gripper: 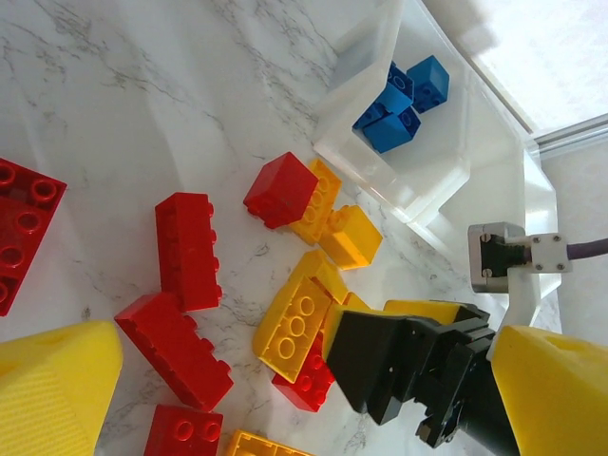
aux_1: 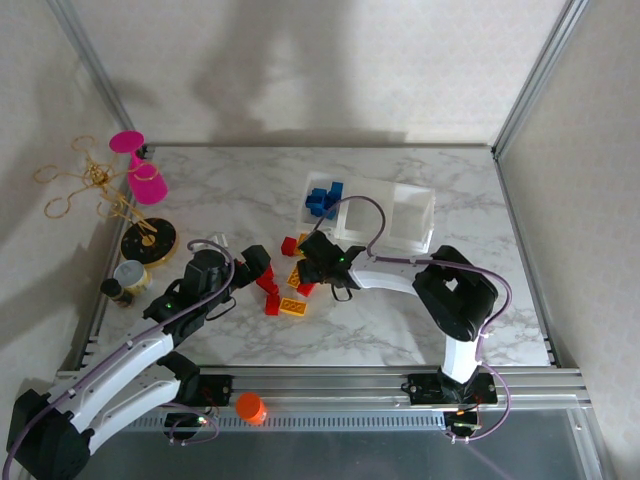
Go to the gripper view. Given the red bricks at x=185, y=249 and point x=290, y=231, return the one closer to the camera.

the red bricks at x=185, y=249

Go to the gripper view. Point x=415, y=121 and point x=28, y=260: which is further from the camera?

point x=415, y=121

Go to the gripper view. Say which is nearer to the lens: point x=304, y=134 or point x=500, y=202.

point x=304, y=134

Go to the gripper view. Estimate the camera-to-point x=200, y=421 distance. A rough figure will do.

0.19 m

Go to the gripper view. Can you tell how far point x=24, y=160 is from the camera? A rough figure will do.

0.18 m

